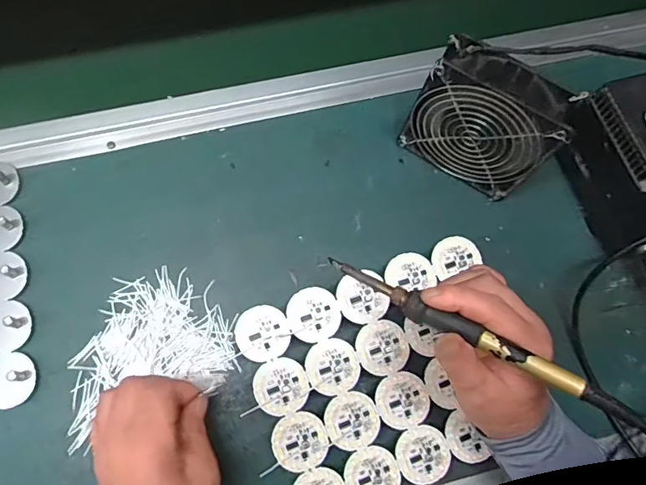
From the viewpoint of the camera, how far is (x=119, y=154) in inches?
17.87

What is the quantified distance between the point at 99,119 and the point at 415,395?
39.5cm

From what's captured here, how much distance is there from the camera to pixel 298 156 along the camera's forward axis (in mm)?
472

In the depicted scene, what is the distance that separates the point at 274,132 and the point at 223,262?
0.142 m

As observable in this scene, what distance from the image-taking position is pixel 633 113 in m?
0.422

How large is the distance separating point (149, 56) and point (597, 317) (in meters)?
0.671

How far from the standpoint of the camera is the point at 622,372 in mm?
451

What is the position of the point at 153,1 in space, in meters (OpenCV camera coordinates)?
(-0.257, -0.365, 0.704)

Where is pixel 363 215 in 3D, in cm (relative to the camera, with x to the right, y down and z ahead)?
(3.8, -2.6, 46.5)

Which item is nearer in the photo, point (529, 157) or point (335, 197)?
point (529, 157)

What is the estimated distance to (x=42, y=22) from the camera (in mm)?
658

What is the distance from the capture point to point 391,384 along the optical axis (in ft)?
1.303

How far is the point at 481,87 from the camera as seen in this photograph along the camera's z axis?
0.381 metres

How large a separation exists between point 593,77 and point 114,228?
564 mm

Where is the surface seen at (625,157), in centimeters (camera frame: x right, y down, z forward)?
(25.6, -7.2, 42.3)

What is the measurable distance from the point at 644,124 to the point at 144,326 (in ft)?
1.516

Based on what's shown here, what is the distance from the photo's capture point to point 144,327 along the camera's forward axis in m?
0.406

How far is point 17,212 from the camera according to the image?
422 millimetres

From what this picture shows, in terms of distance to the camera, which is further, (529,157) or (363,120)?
(363,120)

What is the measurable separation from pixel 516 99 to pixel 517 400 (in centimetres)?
22.0

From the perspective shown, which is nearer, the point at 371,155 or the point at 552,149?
the point at 552,149
